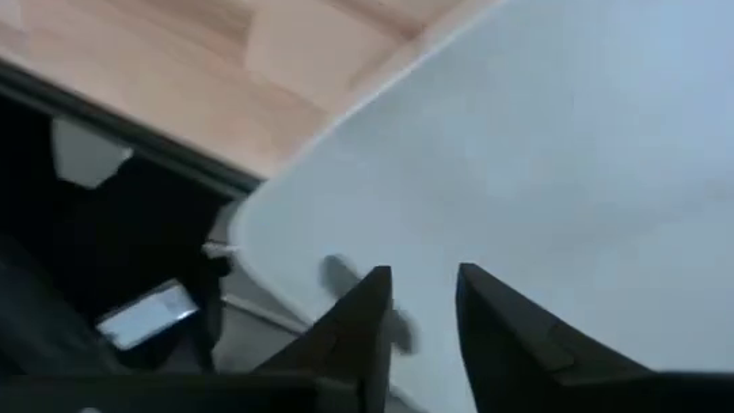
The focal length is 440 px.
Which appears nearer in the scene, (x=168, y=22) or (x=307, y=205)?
(x=168, y=22)

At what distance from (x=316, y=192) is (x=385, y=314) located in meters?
0.171

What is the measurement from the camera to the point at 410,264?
0.271 metres

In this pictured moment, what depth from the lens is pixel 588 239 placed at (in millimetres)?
225

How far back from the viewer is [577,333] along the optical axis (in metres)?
0.068

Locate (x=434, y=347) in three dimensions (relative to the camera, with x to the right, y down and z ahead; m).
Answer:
(0.052, 0.107, 0.333)

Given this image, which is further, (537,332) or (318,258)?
(318,258)

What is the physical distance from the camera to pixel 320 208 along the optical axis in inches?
10.05

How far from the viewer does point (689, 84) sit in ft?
0.530

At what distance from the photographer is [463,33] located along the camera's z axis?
16.9 centimetres

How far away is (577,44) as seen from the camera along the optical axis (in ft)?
0.530

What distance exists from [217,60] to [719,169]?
22.6 cm

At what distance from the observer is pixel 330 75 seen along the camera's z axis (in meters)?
0.195

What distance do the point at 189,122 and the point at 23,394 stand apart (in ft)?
0.711

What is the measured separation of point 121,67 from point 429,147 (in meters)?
0.157

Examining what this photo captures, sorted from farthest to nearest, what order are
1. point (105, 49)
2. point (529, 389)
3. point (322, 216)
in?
point (322, 216), point (105, 49), point (529, 389)

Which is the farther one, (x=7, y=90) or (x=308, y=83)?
(x=7, y=90)

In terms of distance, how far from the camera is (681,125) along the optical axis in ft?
0.566

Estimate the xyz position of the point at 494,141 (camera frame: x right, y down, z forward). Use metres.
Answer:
(0.058, -0.029, 0.198)

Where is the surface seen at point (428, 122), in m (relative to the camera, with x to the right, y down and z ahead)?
(0.028, -0.038, 0.200)

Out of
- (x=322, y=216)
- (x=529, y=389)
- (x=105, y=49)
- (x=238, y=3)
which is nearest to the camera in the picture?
(x=529, y=389)

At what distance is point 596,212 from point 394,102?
113 mm
